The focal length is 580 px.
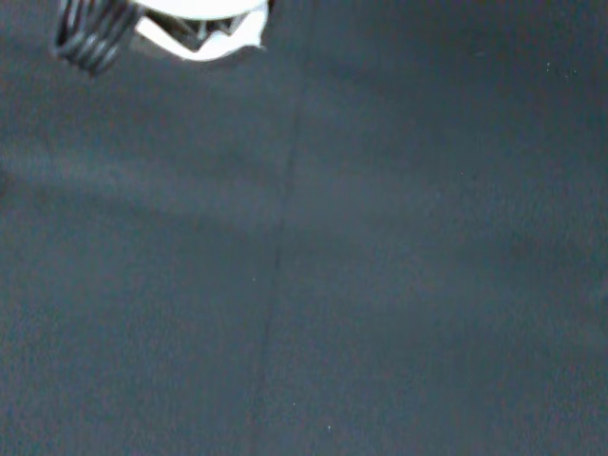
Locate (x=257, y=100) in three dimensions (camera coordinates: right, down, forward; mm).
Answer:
(-29, -76, 342)

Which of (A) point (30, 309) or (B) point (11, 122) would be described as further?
(B) point (11, 122)

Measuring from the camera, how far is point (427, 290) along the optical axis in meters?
0.325

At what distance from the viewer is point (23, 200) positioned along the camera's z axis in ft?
0.930

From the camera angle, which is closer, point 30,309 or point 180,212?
point 30,309

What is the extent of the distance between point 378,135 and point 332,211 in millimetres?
63

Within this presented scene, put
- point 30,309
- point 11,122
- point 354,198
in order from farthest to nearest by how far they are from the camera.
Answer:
1. point 354,198
2. point 11,122
3. point 30,309

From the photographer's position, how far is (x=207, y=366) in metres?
0.278

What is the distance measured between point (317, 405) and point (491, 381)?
9.9cm

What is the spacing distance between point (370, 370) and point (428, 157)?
13.9cm

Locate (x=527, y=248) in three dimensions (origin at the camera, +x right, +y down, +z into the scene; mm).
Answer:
(134, 12, 355)

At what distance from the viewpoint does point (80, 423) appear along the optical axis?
25.5cm

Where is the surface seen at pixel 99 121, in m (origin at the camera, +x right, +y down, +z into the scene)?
(-0.110, -0.057, 0.309)

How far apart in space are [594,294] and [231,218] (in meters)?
0.224

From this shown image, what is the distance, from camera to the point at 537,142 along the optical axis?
38.9 centimetres

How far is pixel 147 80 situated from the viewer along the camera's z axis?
326 mm

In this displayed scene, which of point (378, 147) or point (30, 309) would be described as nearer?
point (30, 309)

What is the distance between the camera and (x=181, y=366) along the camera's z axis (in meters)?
0.275

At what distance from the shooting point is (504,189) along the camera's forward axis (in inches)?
14.44

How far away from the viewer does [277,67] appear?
0.354m

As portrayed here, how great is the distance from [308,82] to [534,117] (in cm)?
15.9

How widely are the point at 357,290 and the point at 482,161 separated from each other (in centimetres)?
12.6

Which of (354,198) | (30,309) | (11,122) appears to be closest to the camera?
(30,309)
